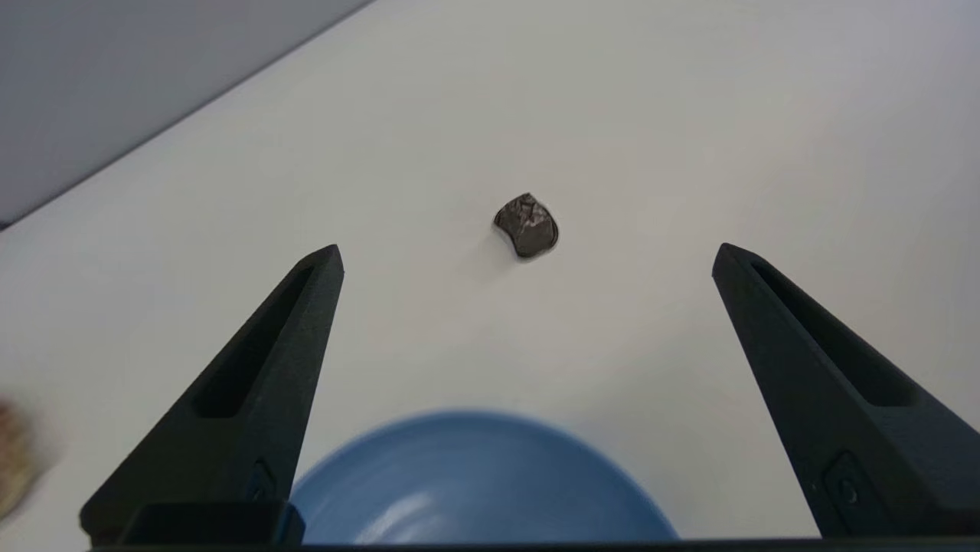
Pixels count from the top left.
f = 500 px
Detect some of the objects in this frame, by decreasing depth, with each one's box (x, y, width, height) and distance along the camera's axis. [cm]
- small dark stone: [494, 193, 64, 65], 25.2 cm
- blue plate: [291, 412, 385, 132], 22.8 cm

